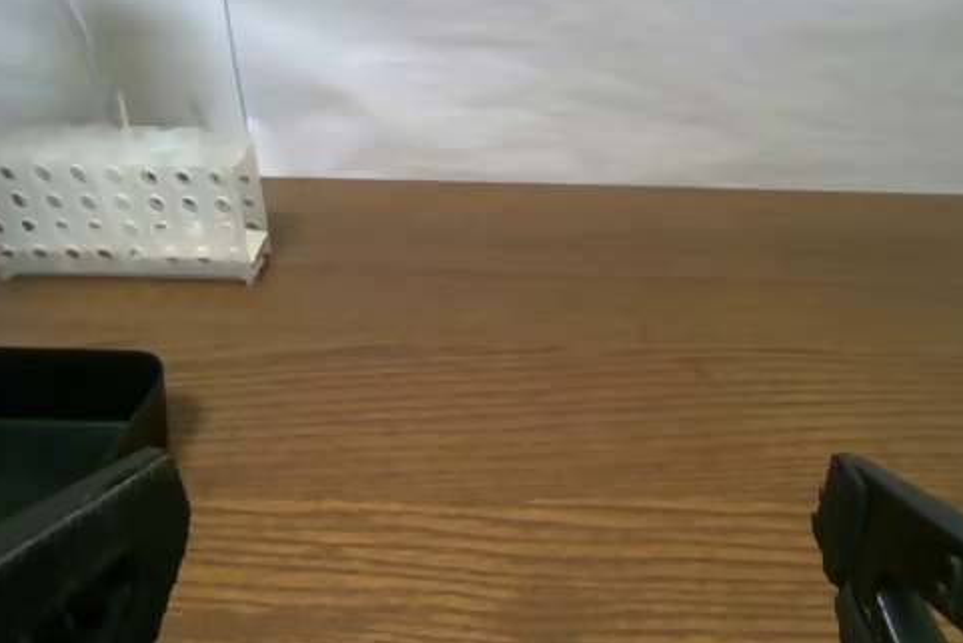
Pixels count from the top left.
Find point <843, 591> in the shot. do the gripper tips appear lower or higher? Higher.
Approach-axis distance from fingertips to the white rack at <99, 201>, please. 30.9cm.
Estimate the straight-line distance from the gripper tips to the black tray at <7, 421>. 35.0cm.
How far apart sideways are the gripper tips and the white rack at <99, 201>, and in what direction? 29.0cm to the left.
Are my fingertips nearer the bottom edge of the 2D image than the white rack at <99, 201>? Yes.
